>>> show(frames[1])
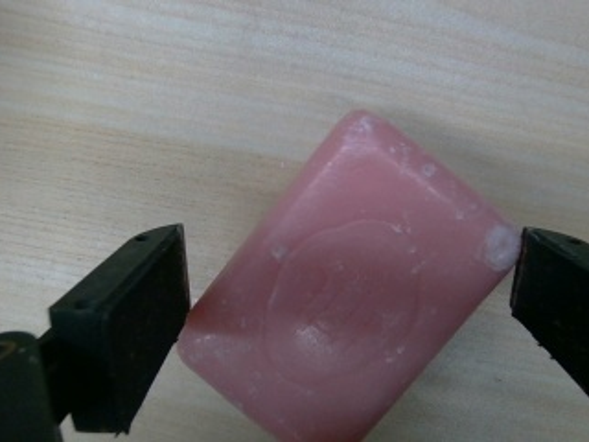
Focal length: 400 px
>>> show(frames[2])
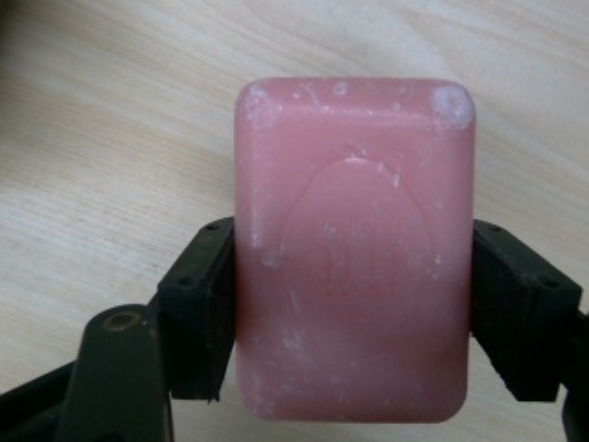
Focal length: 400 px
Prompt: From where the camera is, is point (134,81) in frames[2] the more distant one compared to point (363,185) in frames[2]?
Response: yes

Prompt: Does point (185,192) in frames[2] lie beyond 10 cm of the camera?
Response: yes

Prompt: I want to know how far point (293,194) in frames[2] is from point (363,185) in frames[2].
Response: Going straight from point (293,194) in frames[2] to point (363,185) in frames[2] covers 1.4 cm.

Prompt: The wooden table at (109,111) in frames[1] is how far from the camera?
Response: The scene depth at the wooden table at (109,111) in frames[1] is 12.5 cm.

